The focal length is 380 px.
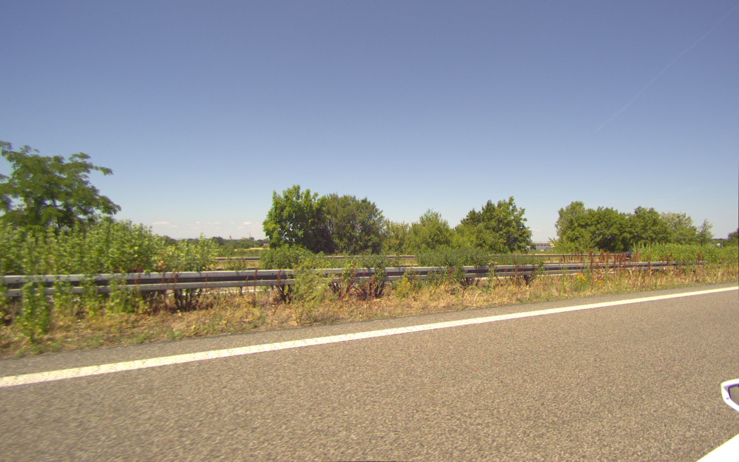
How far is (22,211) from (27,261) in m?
28.4

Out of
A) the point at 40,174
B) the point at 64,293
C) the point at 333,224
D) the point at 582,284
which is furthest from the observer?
the point at 333,224

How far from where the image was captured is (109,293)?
571 cm

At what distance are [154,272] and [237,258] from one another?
1.41 metres

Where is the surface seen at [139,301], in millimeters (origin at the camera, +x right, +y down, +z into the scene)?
(-3806, 1054, 6180)

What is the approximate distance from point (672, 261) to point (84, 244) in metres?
17.7

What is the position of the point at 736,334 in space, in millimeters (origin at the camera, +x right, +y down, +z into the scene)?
(5755, 1528, 5980)

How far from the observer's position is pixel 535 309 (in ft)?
25.3

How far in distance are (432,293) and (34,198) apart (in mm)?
27700

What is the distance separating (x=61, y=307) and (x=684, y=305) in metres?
11.9

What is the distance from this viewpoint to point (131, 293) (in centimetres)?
597

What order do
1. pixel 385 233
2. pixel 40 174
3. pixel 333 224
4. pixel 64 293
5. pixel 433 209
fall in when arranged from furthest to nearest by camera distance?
pixel 433 209 > pixel 385 233 > pixel 333 224 > pixel 40 174 > pixel 64 293

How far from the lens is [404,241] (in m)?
38.4

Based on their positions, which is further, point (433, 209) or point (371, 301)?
point (433, 209)

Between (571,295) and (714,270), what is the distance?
12.1m

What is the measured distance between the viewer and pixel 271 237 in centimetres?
3261

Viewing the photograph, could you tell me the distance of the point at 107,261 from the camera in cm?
619

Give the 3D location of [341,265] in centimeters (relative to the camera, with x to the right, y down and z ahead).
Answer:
(-66, 67, 824)

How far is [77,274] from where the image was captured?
594 cm

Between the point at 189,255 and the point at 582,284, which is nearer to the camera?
the point at 189,255

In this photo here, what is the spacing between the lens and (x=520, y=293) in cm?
963

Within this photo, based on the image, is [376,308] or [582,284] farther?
[582,284]

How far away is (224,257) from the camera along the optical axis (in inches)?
285
